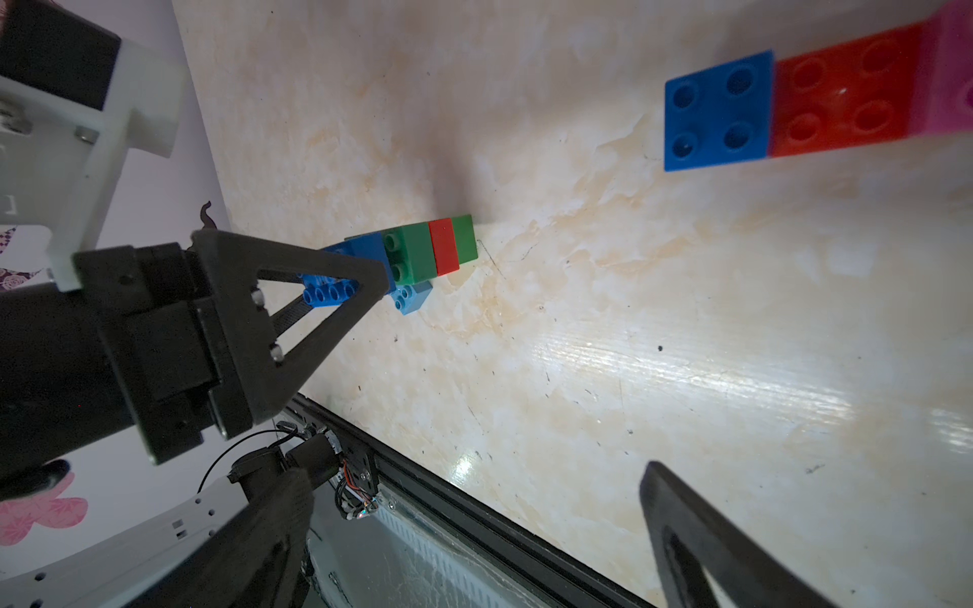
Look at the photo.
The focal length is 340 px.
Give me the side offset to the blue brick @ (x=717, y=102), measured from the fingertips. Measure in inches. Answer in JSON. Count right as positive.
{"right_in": 3.4}

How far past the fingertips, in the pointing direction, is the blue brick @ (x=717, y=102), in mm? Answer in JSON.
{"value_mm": 75}

